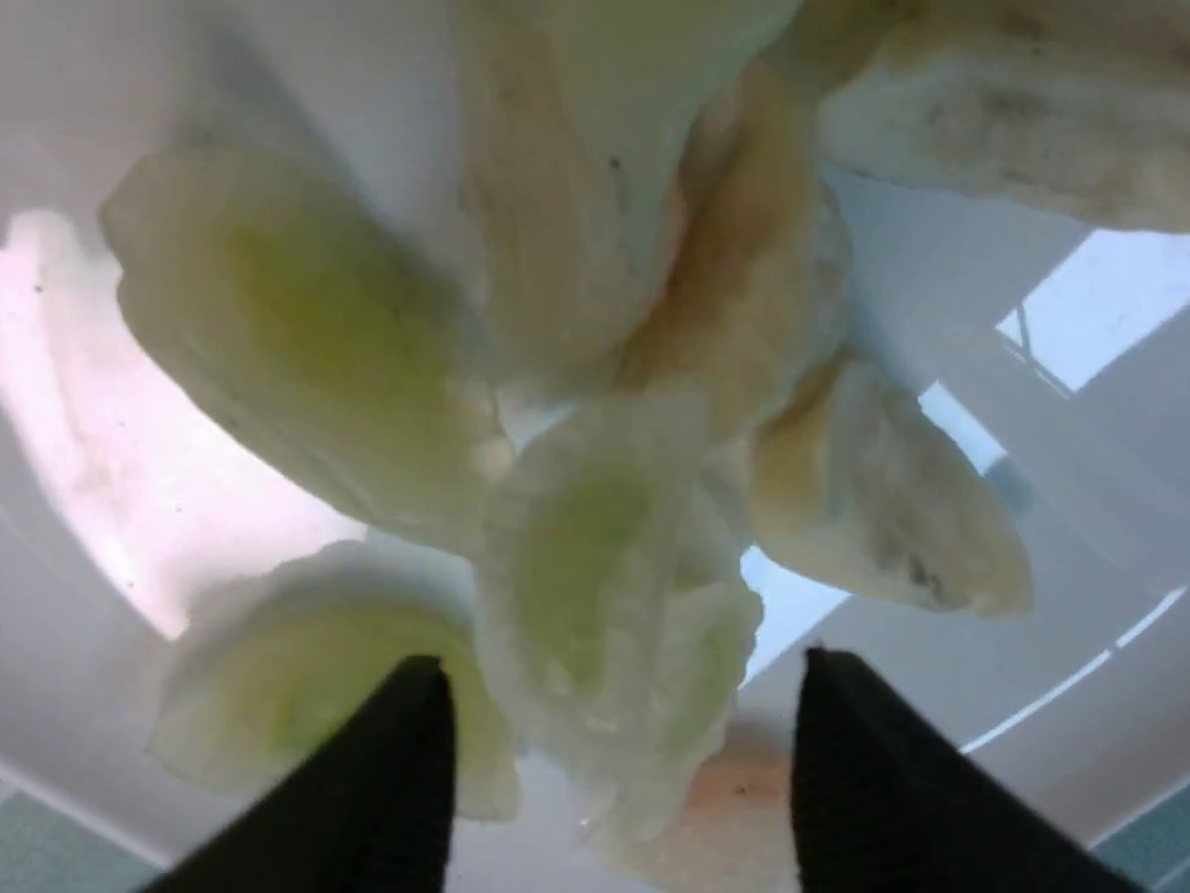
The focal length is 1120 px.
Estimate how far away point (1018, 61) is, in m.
0.128
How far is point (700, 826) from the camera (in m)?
0.187
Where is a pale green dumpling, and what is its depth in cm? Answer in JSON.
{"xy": [306, 330], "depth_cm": 12.8}
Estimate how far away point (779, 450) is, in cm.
14.6
